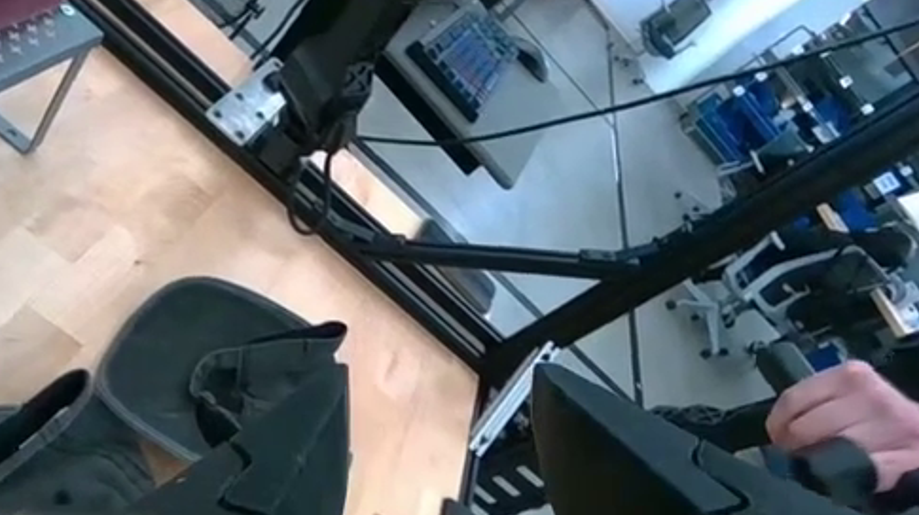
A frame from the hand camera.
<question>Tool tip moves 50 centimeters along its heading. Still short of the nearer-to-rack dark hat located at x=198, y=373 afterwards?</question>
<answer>no</answer>
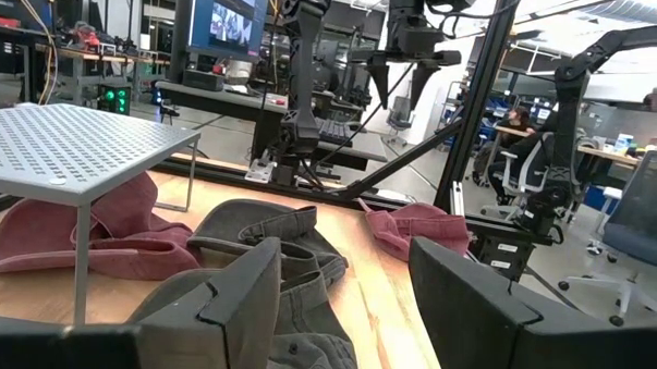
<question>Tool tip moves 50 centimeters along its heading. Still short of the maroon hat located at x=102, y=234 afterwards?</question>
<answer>no</answer>
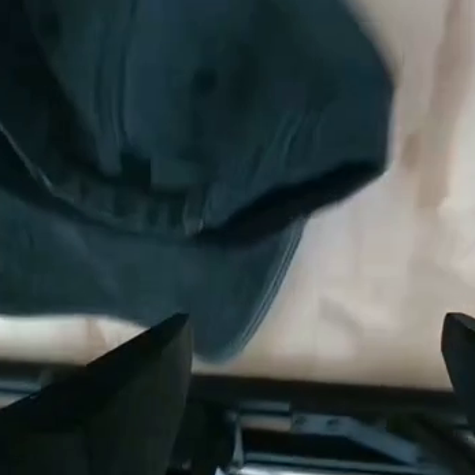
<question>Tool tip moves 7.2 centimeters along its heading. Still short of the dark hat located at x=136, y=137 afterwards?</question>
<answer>yes</answer>
